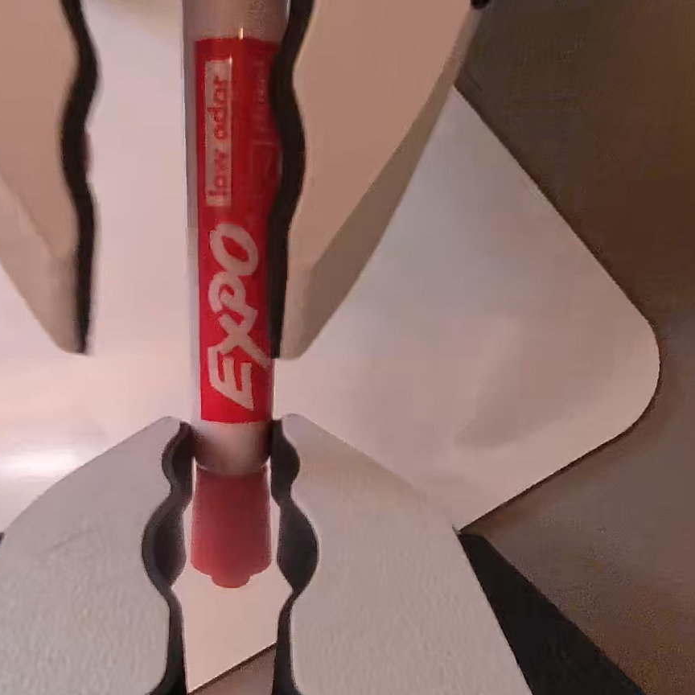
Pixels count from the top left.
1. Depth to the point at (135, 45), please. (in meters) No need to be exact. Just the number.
0.22
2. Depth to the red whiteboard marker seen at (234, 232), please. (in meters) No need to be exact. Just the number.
0.12
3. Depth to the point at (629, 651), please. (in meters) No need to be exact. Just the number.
0.16
